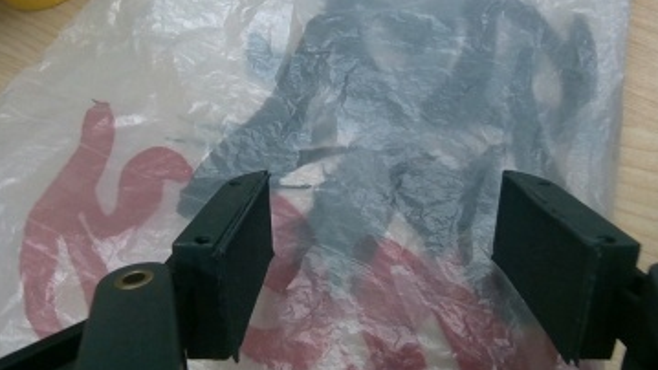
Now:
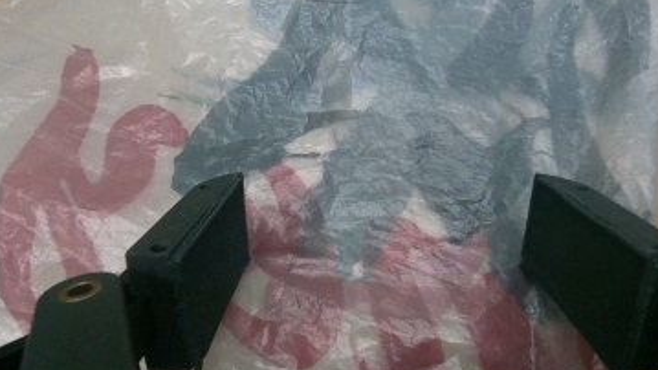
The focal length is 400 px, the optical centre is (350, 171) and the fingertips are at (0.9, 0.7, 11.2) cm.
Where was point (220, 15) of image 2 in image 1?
[221, 69]
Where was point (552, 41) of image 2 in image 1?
[513, 74]
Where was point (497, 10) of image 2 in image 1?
[464, 51]
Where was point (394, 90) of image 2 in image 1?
[374, 126]
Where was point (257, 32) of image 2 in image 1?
[253, 82]
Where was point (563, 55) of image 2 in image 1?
[524, 86]
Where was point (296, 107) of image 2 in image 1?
[288, 145]
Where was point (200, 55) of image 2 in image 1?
[204, 104]
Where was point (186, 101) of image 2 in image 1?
[190, 143]
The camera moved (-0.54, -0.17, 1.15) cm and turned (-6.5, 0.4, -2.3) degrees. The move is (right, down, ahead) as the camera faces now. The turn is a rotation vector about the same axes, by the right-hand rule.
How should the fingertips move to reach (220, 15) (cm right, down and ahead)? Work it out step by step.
Same point in image 1: (221, 69)
Lens distortion: small
Without the rotation = (221, 69) rotated by (6.5, -0.4, 2.3) degrees = (218, 13)
Disparity in x = 218 - 220 = -2 px, too small to triangulate
Estimated depth ≈ 13.0 cm
Right of the camera = (x - centre x) · depth / focal length = (220 - 350) · 13.0 / 400 = -4.2 cm
Down from the camera = (y - centre y) · depth / focal length = (15 - 171) · 13.0 / 400 = -5.1 cm
From the fingertips = (right, down, depth) - fingertips = (-4.2, -5.1, 13.0) - (0.9, 0.7, 11.2) = (-5.1, -5.8, 1.8) cm
Would closing now pinch that exact spot? no
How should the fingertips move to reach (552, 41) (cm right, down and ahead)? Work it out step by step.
Same point in image 1: (513, 74)
Lens distortion: small
Without the rotation = (513, 74) rotated by (6.5, -0.4, 2.3) degrees = (520, 32)
Disparity in x = 520 - 552 = -32 px
Pixels from centre = 520 - 350 = 170 px
Depth = (focal length · move right - pixels from centre · move ahead) / disparity = (400 · (-0.54) - 170 · 1.15) / (-32) = (-216 - 195.5) / (-32) = -411.5 / (-32) = 12.9 cm
Right of the camera = (x - centre x) · depth / focal length = (552 - 350) · 12.9 / 400 = 6.5 cm
Down from the camera = (y - centre y) · depth / focal length = (41 - 171) · 12.9 / 400 = -4.2 cm
From the fingertips = (right, down, depth) - fingertips = (6.5, -4.2, 12.9) - (0.9, 0.7, 11.2) = (5.6, -4.9, 1.7) cm
Would closing now pinch that exact spot? no
